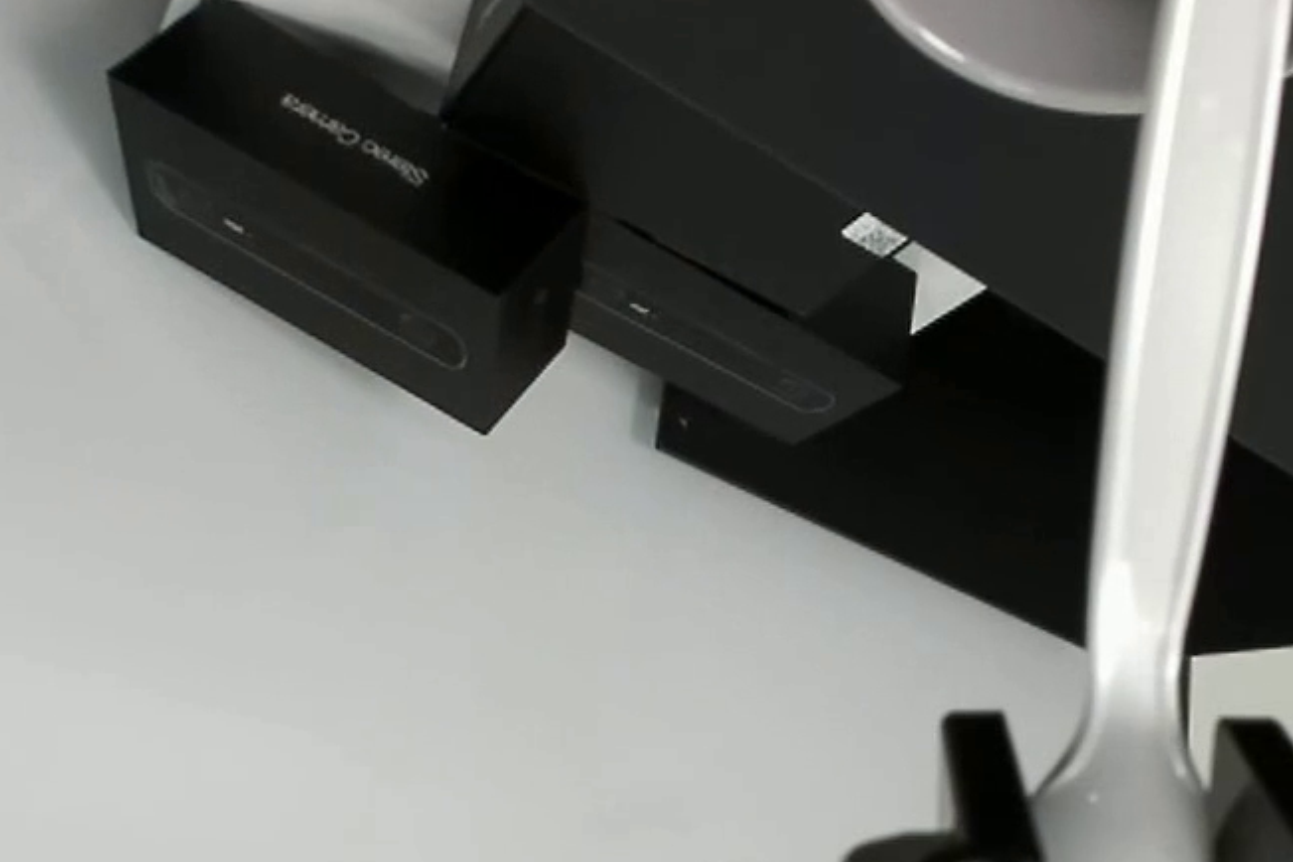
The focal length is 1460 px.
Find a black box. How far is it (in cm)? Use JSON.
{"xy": [388, 237], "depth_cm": 64.2}
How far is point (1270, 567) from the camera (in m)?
1.055
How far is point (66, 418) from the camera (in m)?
0.690
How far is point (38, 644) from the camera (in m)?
0.673
